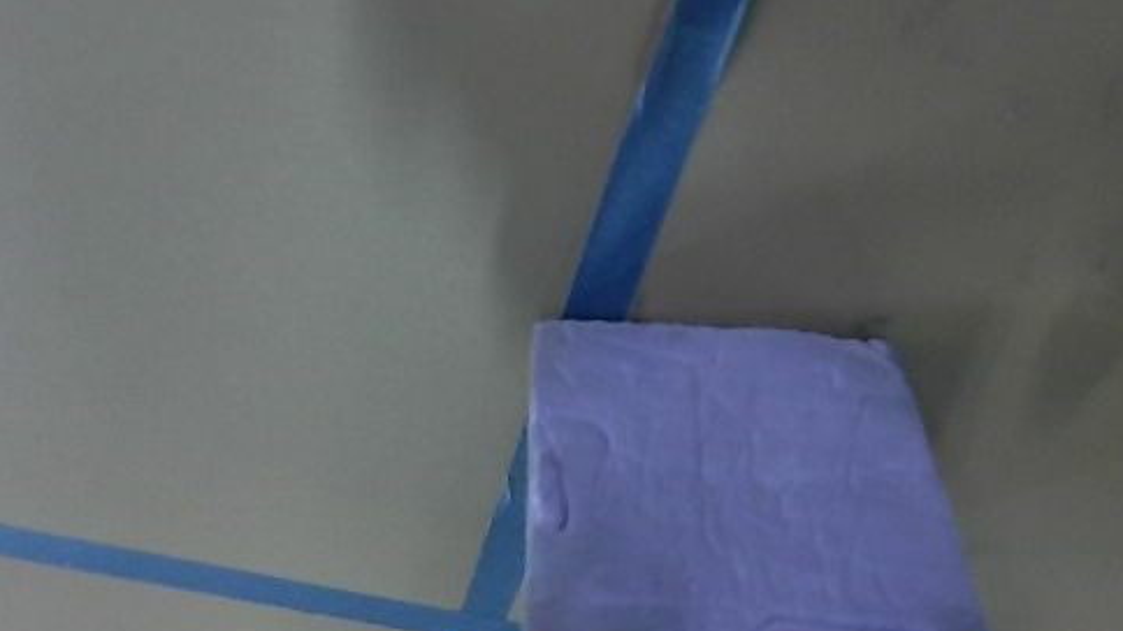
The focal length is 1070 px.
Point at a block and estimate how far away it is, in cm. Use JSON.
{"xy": [743, 548], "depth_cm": 13.9}
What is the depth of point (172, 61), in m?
0.147
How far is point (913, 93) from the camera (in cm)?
15.0
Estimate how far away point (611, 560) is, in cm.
13.6
